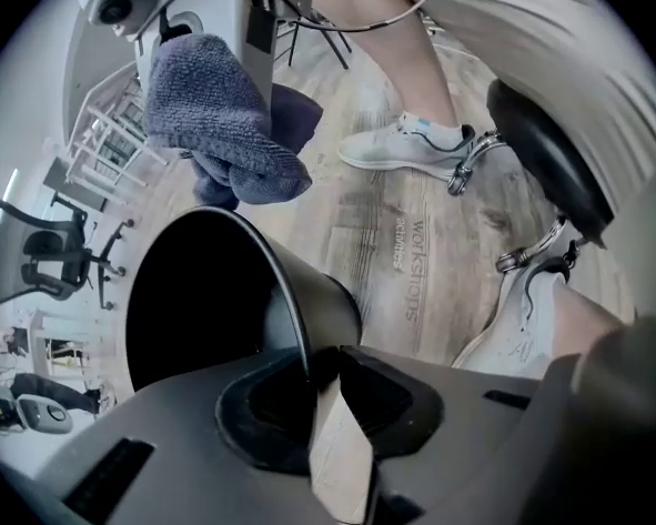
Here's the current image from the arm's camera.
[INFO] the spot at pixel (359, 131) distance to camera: 412 millimeters
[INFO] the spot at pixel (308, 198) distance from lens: 395 millimeters
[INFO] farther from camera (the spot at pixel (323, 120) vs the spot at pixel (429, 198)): the spot at pixel (323, 120)
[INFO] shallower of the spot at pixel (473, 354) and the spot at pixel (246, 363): the spot at pixel (246, 363)
